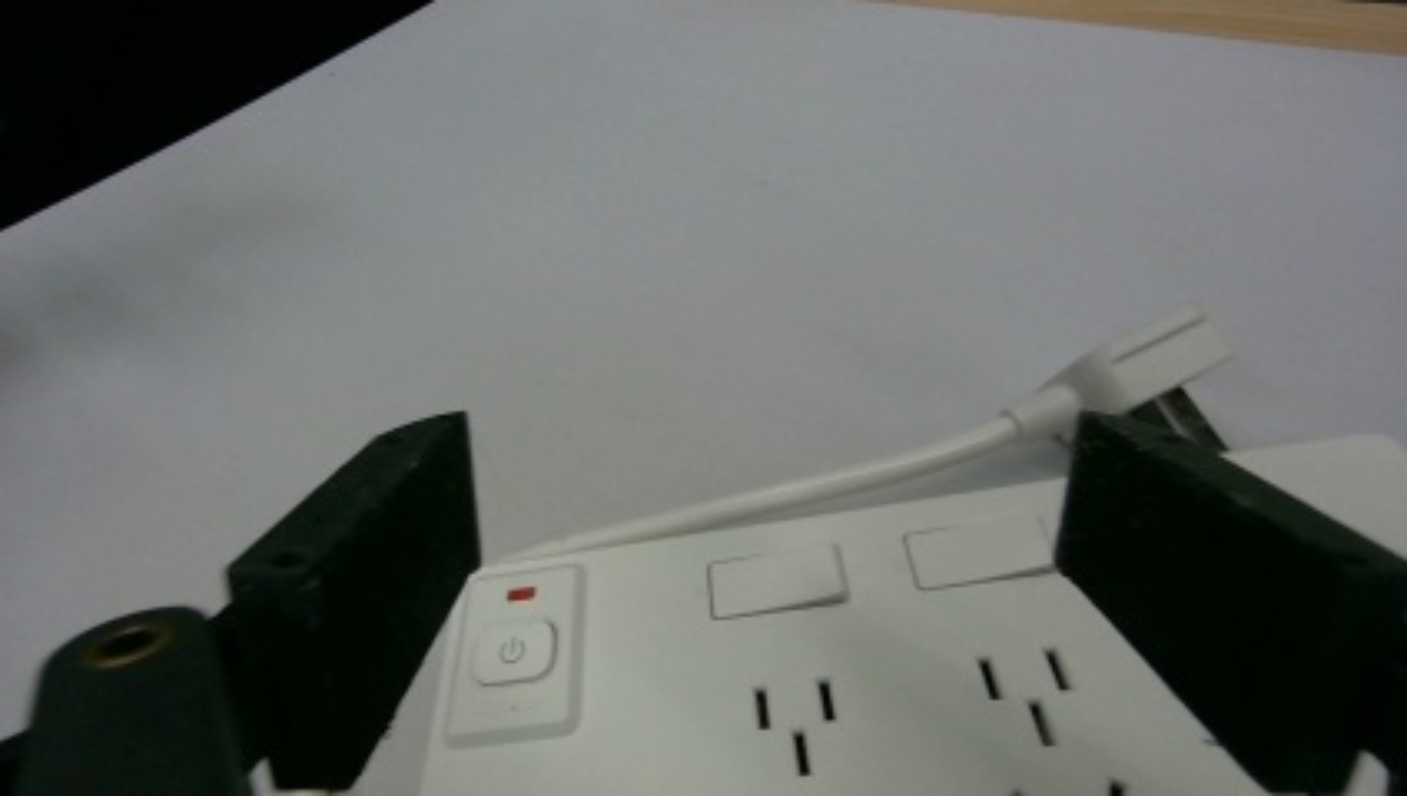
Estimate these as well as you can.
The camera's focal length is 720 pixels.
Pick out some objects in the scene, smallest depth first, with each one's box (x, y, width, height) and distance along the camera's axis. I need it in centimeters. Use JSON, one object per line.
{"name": "white power strip", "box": [421, 438, 986, 358], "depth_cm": 14.3}
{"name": "white power plug", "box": [508, 308, 723, 253], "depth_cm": 16.8}

